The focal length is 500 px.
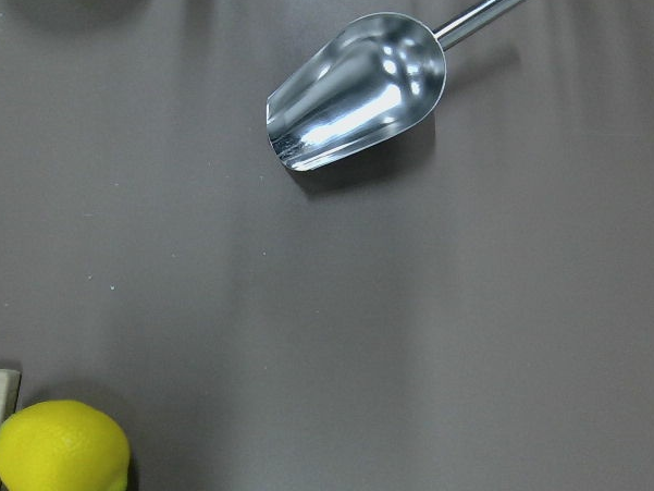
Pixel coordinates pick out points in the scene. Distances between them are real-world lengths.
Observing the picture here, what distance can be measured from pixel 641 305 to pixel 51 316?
0.462 m

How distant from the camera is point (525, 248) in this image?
0.409 meters

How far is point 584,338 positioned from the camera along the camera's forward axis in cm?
39.7

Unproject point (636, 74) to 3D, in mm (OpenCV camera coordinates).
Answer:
(273, -151, 446)

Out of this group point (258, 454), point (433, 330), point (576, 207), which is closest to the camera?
point (258, 454)

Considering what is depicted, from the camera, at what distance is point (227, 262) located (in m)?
0.396

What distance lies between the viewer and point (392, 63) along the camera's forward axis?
409 mm

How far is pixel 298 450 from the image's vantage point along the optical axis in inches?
14.56

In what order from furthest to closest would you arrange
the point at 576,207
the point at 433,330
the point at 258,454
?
the point at 576,207, the point at 433,330, the point at 258,454

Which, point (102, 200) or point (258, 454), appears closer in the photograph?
point (258, 454)

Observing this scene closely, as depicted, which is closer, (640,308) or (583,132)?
(640,308)

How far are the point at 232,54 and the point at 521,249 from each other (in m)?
0.293

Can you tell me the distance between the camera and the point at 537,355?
392 millimetres

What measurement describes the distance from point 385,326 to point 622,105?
0.934 feet

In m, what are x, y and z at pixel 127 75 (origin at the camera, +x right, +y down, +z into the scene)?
(-0.169, -0.144, 0.425)

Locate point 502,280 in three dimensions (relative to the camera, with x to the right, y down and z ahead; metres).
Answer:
(0.140, 0.028, 0.403)

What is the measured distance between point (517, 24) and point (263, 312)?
33.8 cm

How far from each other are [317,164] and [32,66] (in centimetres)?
26.1

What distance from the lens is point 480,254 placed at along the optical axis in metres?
0.407

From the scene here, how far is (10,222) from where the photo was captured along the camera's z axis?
15.54 inches

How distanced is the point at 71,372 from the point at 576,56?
494 mm

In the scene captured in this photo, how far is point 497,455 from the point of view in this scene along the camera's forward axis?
1.232ft
